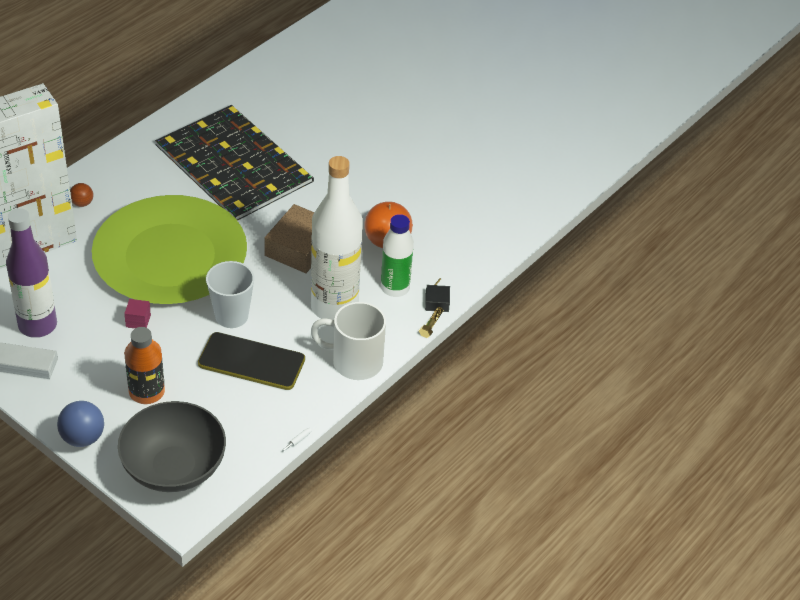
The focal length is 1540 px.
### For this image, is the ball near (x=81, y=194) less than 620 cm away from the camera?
yes

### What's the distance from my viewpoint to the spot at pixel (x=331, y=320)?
~231 cm

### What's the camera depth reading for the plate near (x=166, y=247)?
~250 cm

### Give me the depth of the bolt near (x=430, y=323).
~240 cm

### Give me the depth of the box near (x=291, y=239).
~247 cm

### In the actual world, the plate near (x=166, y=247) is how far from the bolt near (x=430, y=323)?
~46 cm

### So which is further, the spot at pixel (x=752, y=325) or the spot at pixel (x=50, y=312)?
the spot at pixel (x=752, y=325)

